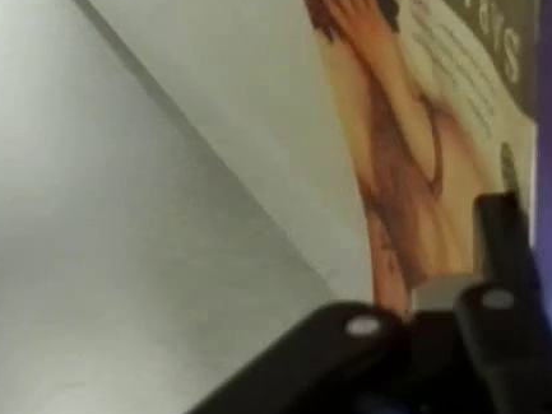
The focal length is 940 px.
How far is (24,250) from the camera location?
1.220 feet

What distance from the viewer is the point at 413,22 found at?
0.607 ft

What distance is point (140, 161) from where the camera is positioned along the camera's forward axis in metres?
0.40

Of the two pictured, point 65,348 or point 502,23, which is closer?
point 502,23

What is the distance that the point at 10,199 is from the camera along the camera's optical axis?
372 mm

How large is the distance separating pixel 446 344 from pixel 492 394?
0.03 metres

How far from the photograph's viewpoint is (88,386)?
37.3cm

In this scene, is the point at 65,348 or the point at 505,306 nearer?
the point at 505,306

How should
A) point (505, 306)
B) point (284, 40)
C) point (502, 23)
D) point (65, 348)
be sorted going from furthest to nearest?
point (65, 348), point (284, 40), point (502, 23), point (505, 306)

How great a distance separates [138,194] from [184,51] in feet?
0.21

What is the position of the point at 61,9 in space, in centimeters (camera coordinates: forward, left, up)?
(39.4, 8.6, 8.1)

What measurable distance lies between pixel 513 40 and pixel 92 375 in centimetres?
26.9

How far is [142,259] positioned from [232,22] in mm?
110

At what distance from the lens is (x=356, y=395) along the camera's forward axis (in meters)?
0.11

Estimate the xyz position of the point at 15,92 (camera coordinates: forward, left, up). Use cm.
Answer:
(38.1, 9.9, 4.5)

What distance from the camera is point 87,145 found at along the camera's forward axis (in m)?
0.39

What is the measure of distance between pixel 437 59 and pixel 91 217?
231 mm

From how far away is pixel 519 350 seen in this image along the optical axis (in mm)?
113

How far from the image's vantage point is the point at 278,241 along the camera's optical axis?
0.42 m

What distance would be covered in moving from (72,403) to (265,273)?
9.4 centimetres

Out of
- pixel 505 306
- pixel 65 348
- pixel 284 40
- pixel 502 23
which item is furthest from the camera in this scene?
pixel 65 348

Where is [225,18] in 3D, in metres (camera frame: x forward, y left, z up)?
(0.336, 0.018, 0.067)
